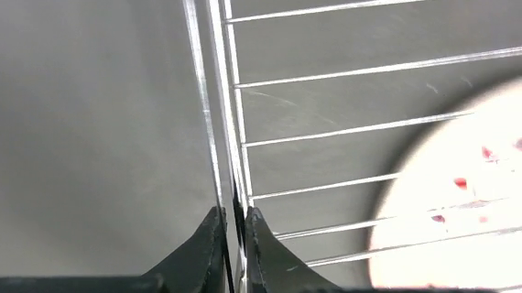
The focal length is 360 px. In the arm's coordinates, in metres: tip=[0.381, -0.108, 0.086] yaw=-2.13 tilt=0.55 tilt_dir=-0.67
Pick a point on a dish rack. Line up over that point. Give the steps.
Dish rack: at (240, 92)
Going straight down, the gripper lands at: (229, 166)
Gap right in the image ≈ 0.006 m
Gap up in the image ≈ 0.044 m
Image right, in the arm's axes = (cos(yaw), sin(yaw)) = (cos(-2.13), sin(-2.13)) = (-0.531, -0.848)
Image up, in the arm's axes = (-sin(yaw), cos(yaw)) = (0.848, -0.531)
Move = gap right × image right + gap up × image up = 0.006 × (-0.531, -0.848) + 0.044 × (0.848, -0.531) = (0.034, -0.028) m
New position = tip + move = (0.381, -0.108) + (0.034, -0.028) = (0.415, -0.136) m
Distance to move = √(0.034² + (-0.028)²) = 0.044 m
Lined up before moving (within 0.02 m)? 0.044 ≥ 0.02, so no
